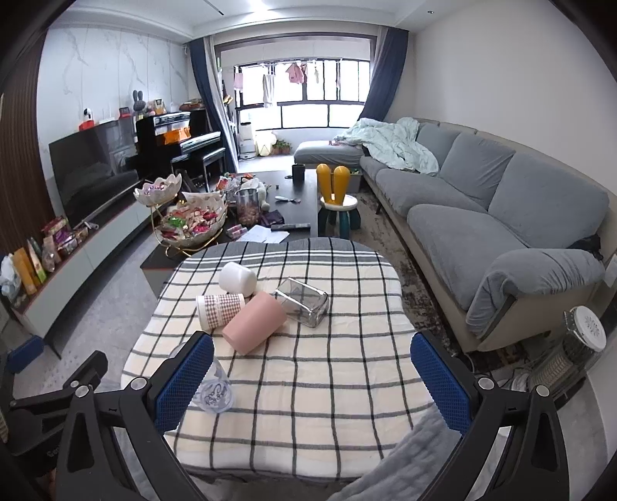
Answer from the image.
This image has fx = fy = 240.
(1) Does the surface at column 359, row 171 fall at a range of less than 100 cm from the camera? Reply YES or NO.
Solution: NO
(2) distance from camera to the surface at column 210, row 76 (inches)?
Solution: The estimated depth of the surface at column 210, row 76 from the camera is 92.9 in.
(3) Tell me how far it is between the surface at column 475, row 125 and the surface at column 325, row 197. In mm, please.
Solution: The vector from the surface at column 475, row 125 to the surface at column 325, row 197 has a length of 1637 mm.
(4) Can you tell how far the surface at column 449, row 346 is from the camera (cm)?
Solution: The camera is separated from the surface at column 449, row 346 by 89.7 cm.
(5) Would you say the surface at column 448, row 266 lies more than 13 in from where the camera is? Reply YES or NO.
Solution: YES
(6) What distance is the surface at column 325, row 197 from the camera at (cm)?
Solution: In camera coordinates, the surface at column 325, row 197 has a depth of 153.0 cm.
